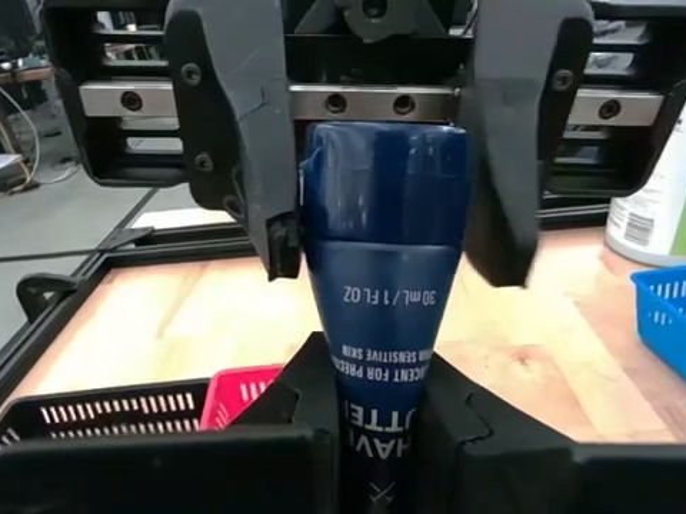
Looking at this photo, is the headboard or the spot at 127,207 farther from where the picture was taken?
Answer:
Not in this picture.
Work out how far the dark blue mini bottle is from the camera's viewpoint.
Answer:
Roughly 7.1 cm.
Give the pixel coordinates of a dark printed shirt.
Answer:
Not in frame.
